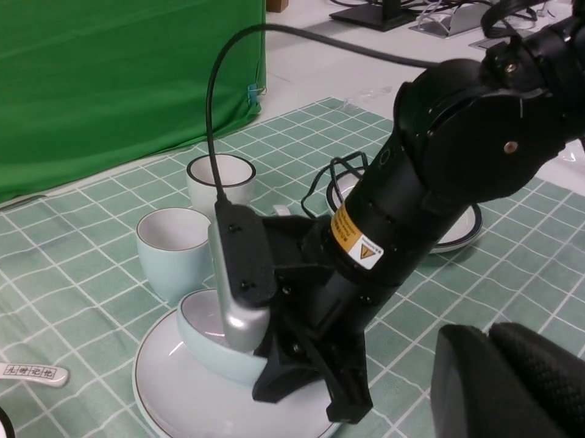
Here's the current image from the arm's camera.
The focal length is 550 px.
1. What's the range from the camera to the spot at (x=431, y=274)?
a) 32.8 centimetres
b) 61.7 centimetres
b)
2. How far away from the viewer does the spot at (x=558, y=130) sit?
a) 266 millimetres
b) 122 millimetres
a)
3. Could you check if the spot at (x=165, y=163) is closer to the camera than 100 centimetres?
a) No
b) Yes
b)
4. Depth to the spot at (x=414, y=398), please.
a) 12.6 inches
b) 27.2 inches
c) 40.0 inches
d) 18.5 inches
d)
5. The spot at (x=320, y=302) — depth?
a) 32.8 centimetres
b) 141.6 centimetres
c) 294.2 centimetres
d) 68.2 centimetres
a)
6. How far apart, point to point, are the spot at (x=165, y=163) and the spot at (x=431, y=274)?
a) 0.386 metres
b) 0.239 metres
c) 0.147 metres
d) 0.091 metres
a)
